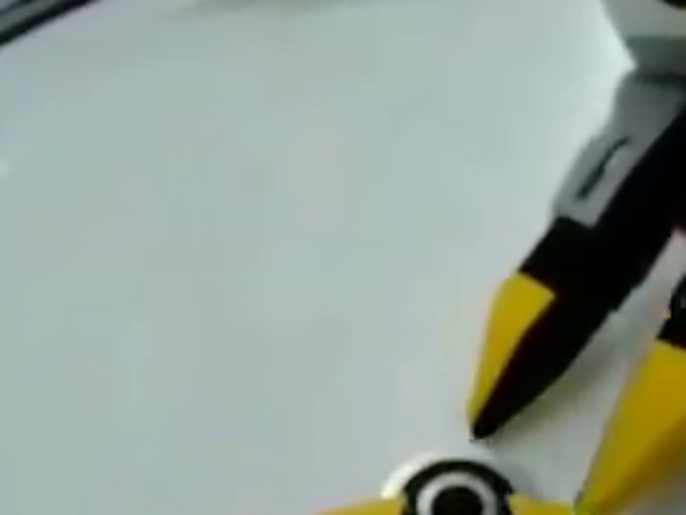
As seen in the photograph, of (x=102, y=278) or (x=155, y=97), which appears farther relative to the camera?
(x=155, y=97)

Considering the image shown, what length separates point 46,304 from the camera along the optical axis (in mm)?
231

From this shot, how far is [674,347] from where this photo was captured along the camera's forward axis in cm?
10.4

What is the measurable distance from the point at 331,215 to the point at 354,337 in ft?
0.250

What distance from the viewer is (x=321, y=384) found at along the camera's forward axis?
17.8cm

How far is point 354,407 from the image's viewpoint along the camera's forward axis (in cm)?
16.9

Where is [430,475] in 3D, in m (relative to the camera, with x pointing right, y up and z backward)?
(0.020, -0.055, -0.126)

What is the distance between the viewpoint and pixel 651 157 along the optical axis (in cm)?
13.8

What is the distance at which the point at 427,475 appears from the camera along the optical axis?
4.96 inches

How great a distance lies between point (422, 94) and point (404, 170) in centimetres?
9.6

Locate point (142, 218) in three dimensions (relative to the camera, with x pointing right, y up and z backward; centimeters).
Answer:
(-10.8, 2.0, -27.3)

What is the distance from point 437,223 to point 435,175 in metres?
0.040

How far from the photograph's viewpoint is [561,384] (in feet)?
0.531

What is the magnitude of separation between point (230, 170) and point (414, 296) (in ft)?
0.479

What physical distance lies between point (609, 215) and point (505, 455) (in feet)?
0.254

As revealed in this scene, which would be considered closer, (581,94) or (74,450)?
(74,450)

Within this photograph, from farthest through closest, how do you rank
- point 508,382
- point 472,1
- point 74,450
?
point 472,1 → point 74,450 → point 508,382

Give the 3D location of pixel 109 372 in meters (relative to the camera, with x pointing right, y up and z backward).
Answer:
(-0.093, -0.044, -0.194)

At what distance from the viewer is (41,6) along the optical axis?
1677 mm

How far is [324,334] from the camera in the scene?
19.5 cm

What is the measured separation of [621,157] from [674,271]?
77 millimetres

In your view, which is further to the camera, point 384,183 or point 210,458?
point 384,183

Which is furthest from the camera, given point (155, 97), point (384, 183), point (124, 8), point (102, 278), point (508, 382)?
point (124, 8)
